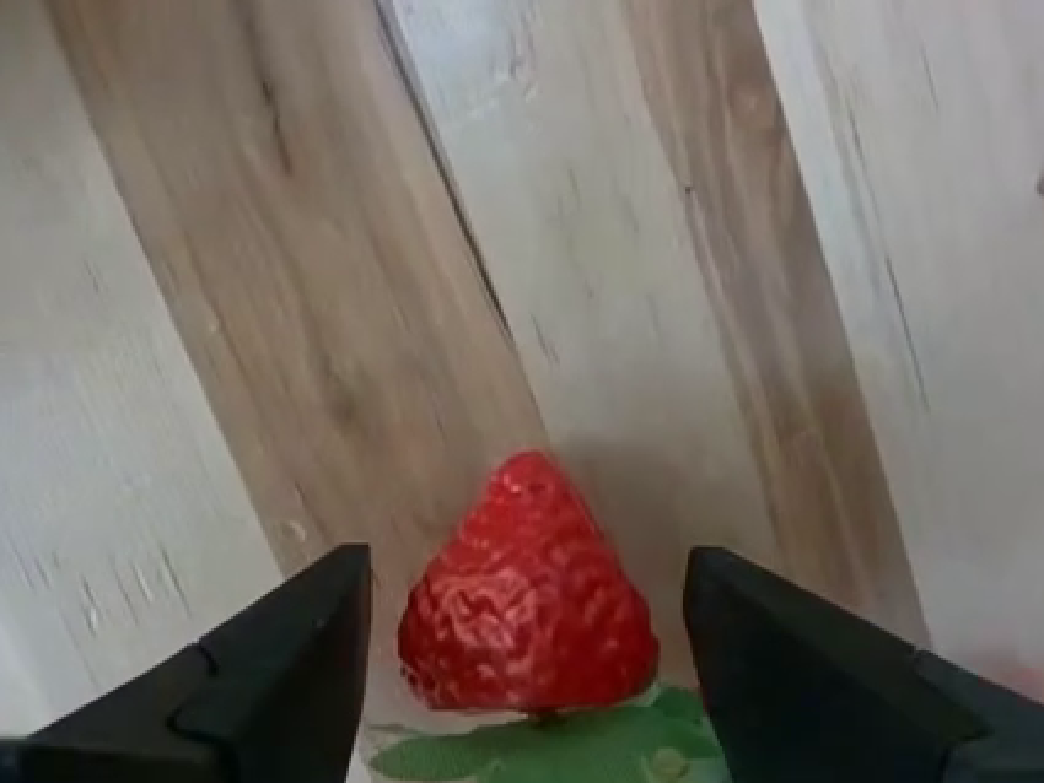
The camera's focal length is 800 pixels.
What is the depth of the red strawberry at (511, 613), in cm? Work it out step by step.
Real span: about 3.1 cm
Endpoints: (405, 680), (614, 550)
Apparent span = sqrt((614 - 405)^2 + (680 - 550)^2) = 246 px
Depth = focal length * real span / apparent span = 800 * 3.1 / 246 = 10.1 cm
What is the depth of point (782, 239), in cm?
10.7
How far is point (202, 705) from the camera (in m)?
0.06
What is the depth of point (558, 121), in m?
0.10
